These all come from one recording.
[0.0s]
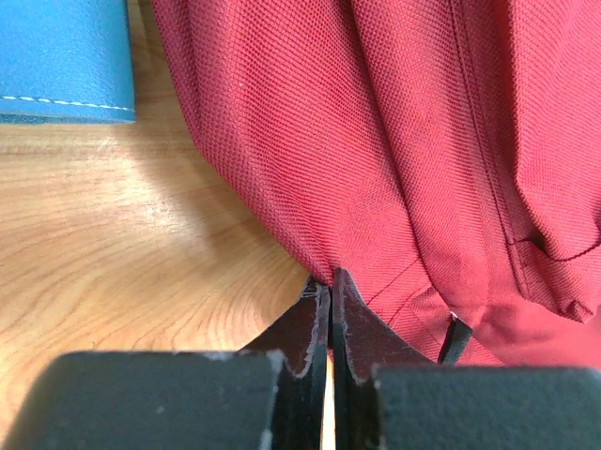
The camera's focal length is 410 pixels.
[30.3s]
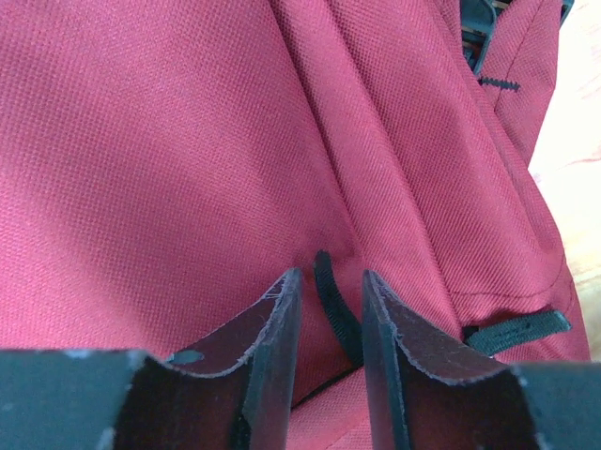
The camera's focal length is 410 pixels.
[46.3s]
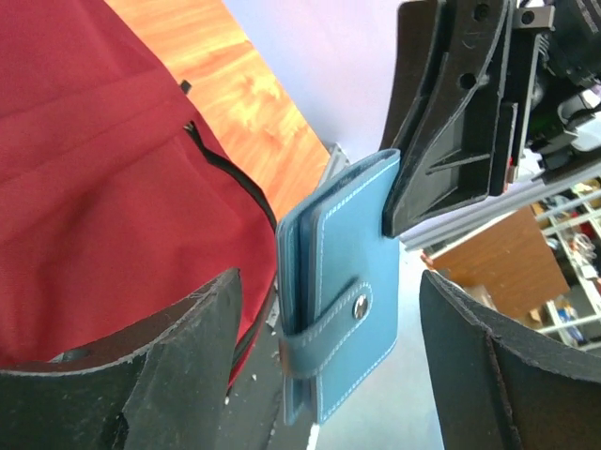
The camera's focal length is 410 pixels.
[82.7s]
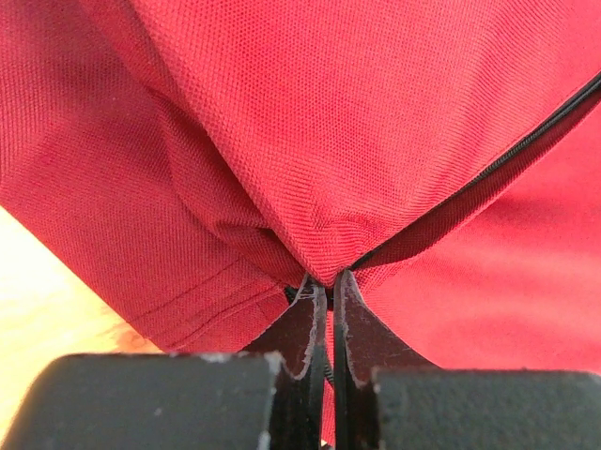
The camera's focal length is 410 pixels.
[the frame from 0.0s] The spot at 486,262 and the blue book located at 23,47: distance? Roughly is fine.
0.16m
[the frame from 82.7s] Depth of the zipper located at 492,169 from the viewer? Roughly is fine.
0.16m
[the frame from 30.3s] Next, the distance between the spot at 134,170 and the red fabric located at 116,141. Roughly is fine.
0.01m
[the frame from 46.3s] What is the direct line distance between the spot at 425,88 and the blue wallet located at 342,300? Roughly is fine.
0.12m
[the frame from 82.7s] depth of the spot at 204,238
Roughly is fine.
0.19m
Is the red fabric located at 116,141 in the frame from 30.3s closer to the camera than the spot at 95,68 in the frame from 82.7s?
Yes
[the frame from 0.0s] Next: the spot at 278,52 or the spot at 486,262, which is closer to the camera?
The spot at 278,52
